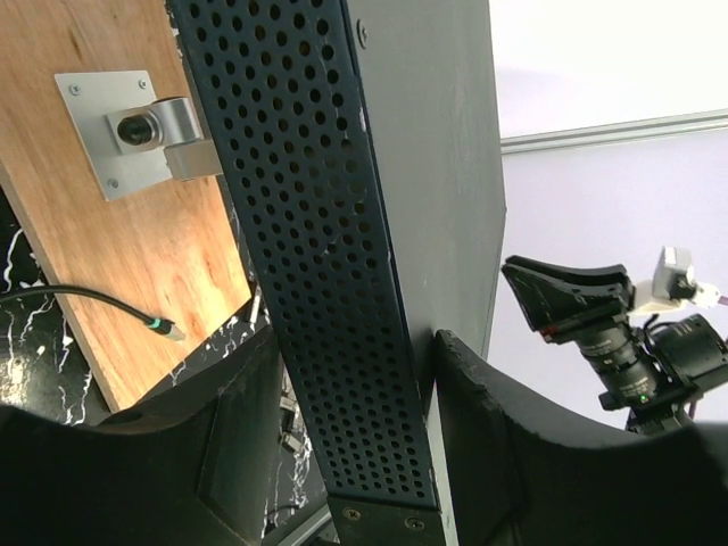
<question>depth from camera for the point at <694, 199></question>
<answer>869 millimeters</answer>
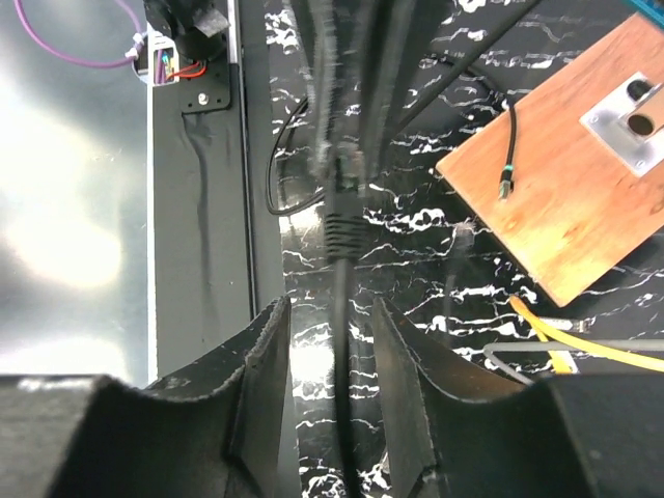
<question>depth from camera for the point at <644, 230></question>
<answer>464 millimeters</answer>
